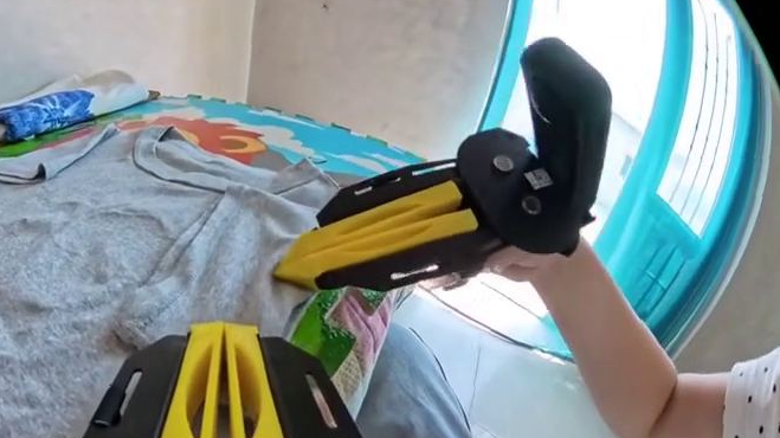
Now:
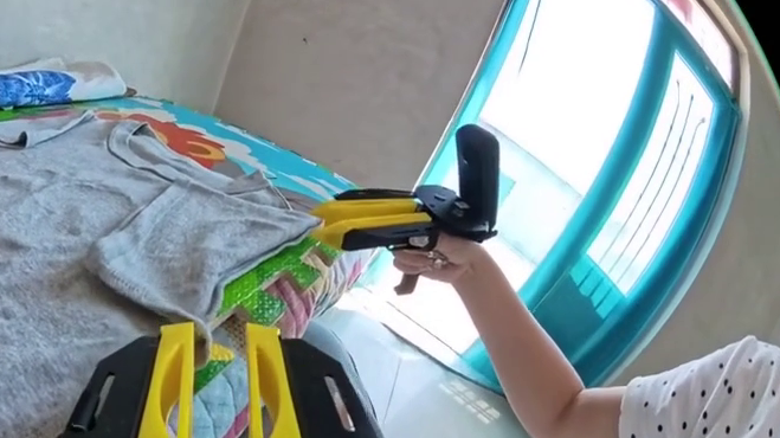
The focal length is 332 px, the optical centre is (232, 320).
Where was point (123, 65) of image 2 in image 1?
[142, 69]
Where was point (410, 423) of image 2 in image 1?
[495, 399]
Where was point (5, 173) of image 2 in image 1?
[24, 215]
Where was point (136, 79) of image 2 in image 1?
[158, 80]
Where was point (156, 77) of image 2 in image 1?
[179, 74]
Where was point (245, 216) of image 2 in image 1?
[298, 219]
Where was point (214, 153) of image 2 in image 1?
[252, 144]
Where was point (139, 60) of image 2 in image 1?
[158, 61]
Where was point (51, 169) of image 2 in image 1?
[73, 200]
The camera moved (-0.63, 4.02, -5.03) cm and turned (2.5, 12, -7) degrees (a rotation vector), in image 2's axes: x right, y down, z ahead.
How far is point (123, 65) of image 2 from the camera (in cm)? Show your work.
In image 1: (142, 69)
Lens distortion: too large to triangulate
Depth by eye ~ 103.9 cm
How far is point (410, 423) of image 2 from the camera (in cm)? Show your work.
In image 1: (495, 399)
Lens distortion: too large to triangulate
Depth by eye ~ 124.9 cm
